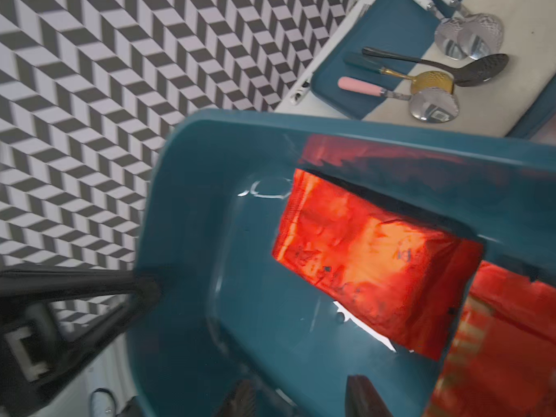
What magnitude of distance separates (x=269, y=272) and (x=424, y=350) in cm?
10.5

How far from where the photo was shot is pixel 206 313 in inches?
8.52

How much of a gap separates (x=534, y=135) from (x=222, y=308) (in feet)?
1.025

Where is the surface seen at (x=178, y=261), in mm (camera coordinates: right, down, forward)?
(-74, 38, 201)

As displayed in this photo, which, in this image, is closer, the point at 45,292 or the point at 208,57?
the point at 45,292

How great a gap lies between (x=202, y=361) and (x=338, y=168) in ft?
0.520

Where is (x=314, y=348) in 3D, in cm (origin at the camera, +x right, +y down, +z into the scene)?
(2.4, 8.7, 17.5)

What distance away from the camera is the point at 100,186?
448 mm

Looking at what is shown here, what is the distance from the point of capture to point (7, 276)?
0.139 m

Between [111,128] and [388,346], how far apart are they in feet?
1.503

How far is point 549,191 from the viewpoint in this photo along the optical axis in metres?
0.079

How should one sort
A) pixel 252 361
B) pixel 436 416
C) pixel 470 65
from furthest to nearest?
1. pixel 470 65
2. pixel 252 361
3. pixel 436 416

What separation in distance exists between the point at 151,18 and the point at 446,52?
1.259 ft

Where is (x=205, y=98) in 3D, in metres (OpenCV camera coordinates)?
(-0.126, -0.177, 0.485)

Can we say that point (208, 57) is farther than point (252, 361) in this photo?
Yes

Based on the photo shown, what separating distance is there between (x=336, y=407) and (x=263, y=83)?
50.1 centimetres

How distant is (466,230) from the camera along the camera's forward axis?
0.125 meters

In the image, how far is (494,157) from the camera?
77mm

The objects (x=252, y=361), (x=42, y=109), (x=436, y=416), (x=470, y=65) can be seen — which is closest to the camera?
(x=436, y=416)

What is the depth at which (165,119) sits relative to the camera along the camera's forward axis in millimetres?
460

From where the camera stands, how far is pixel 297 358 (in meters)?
0.180

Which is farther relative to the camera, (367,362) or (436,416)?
(367,362)

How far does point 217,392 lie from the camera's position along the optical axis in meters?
0.175
